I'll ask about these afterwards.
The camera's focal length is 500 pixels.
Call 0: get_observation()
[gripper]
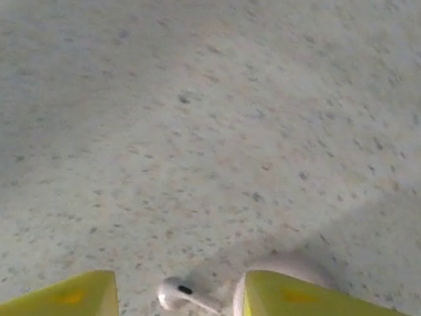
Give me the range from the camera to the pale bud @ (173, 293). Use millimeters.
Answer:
260 millimetres.
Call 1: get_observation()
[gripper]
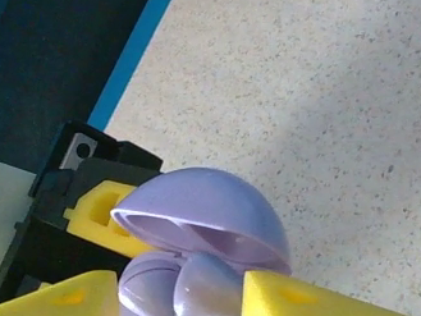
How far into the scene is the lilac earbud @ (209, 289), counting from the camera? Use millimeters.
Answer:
Somewhere near 100 millimetres.
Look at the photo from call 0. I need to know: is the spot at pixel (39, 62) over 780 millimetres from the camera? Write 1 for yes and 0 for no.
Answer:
0
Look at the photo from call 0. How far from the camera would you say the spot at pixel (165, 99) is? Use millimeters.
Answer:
I'd say 298 millimetres.
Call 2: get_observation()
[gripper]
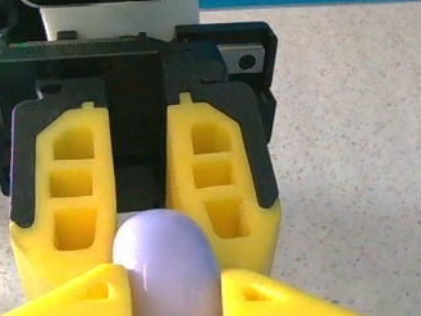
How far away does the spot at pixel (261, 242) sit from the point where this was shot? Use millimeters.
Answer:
That's 123 millimetres.
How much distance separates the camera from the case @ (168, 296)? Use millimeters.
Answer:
It's roughly 89 millimetres from the lens.
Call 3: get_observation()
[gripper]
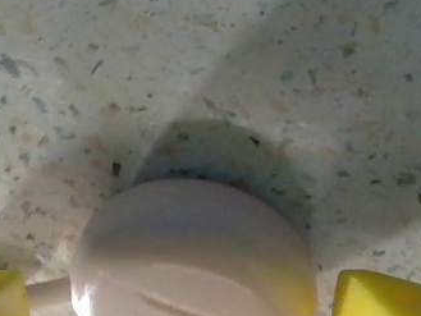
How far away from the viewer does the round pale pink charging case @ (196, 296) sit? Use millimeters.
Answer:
The camera is 94 millimetres from the round pale pink charging case @ (196, 296).
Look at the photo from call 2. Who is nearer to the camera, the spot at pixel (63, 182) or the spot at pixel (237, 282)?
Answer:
The spot at pixel (237, 282), I think.
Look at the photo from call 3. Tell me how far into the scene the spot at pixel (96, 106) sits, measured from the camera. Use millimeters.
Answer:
The depth is 95 millimetres.
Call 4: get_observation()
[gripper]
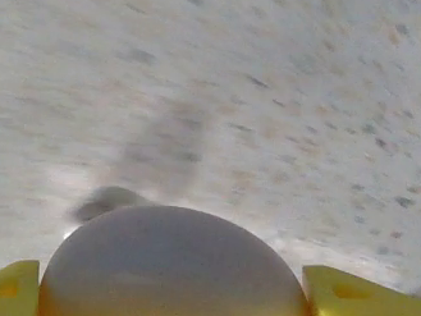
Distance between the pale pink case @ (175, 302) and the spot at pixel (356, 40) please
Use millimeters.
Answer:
Roughly 103 millimetres in a straight line.
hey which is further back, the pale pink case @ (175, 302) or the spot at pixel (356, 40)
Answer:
The more distant is the spot at pixel (356, 40).
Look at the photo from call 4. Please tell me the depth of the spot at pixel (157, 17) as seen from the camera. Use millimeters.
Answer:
It's about 161 millimetres away.
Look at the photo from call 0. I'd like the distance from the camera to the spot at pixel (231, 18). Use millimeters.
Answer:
I'd say 298 millimetres.
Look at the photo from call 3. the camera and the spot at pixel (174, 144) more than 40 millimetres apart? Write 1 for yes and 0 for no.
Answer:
1
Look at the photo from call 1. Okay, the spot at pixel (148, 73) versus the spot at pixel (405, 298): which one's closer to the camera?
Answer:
The spot at pixel (405, 298) is the nearer one.
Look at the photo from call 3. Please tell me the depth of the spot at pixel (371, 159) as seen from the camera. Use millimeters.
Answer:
It's about 95 millimetres away.
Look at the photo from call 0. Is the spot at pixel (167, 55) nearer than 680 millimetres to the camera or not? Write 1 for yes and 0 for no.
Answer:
1
